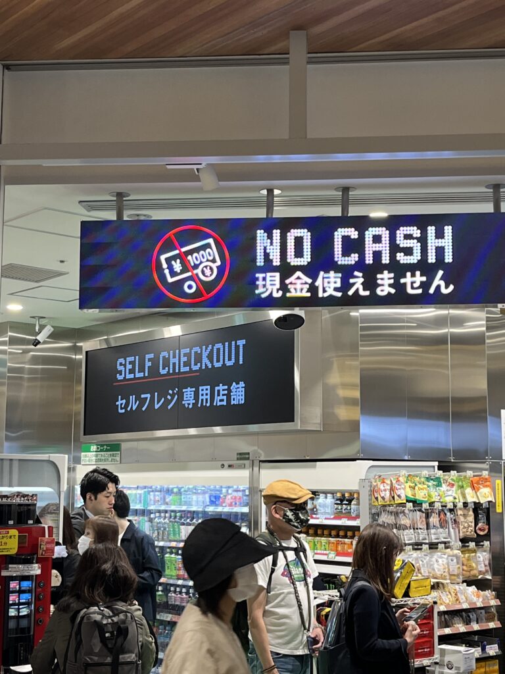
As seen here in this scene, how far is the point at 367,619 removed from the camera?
14.1 feet

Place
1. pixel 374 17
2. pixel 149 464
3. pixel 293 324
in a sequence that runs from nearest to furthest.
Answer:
pixel 374 17
pixel 293 324
pixel 149 464

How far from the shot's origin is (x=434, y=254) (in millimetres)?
4000

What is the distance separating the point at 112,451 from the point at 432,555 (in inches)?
155

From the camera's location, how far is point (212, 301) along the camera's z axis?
4.12 metres

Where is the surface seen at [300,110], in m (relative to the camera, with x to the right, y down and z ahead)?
(0.21, -0.96, 3.77)

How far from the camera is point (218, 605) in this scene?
259 centimetres

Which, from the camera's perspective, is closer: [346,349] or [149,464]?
[346,349]

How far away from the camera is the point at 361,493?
6.98m

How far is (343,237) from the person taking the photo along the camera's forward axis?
4.05 metres

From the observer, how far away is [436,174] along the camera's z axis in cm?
429

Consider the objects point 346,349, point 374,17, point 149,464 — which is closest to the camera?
point 374,17

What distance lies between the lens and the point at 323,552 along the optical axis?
7734 mm

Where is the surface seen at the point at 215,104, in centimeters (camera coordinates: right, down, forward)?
(-18, -111, 425)

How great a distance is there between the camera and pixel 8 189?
16.8 feet

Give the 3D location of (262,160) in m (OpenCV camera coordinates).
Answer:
(0.04, -0.75, 3.76)

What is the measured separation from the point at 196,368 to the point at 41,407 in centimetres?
316

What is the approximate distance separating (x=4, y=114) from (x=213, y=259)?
4.25 ft

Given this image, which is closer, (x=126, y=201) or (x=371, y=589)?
(x=371, y=589)

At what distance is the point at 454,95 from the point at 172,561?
19.8 ft

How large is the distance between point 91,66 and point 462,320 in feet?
16.9

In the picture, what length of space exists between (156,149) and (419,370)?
16.4ft
